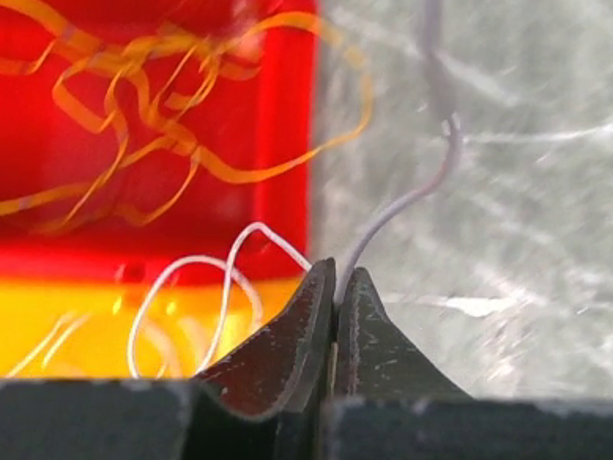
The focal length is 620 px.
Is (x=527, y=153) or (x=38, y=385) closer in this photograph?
(x=38, y=385)

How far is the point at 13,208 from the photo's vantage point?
0.282 metres

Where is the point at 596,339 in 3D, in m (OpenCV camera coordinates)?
(0.141, 0.053, 0.288)

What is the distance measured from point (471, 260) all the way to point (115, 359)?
176mm

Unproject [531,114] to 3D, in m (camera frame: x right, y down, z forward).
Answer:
(0.108, -0.055, 0.284)

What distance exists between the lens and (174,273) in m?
0.224

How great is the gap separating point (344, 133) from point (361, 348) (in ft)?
0.691

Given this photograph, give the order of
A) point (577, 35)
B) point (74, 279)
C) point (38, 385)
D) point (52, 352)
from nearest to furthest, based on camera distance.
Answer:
point (38, 385)
point (74, 279)
point (577, 35)
point (52, 352)

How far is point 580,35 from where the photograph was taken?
280 millimetres

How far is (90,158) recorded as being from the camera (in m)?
0.296

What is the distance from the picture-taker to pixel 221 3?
0.809ft

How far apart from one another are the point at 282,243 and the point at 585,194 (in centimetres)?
14.8

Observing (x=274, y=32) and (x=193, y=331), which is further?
(x=193, y=331)

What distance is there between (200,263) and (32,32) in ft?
0.488

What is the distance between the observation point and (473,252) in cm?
29.0

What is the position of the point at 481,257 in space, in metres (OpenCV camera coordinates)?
(0.084, 0.013, 0.290)

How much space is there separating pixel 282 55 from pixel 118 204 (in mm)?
105

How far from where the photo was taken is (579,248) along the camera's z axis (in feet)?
0.938

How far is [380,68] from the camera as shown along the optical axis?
11.38 inches

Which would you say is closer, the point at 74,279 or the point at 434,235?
the point at 74,279

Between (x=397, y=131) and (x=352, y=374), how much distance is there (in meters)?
0.221

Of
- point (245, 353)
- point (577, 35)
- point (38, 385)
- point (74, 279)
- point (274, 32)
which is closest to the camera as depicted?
point (38, 385)

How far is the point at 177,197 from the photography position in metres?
0.278
